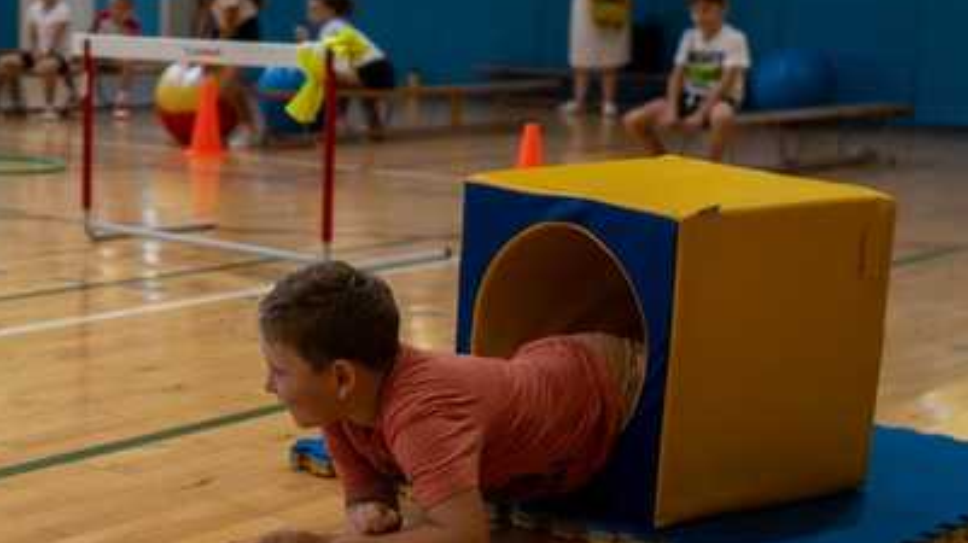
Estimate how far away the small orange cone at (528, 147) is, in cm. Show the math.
Edges: (533, 122), (528, 167)
Physical size ≈ 24.2 cm
Size in pixels = √((533 − 528)² + (167 − 122)²) = 45 px
Focal length ≈ 1740 px
Distance from the camera = focal length × physical size ÷ size in pixels = 1740 × 24.2 ÷ 45 = 935.7 cm
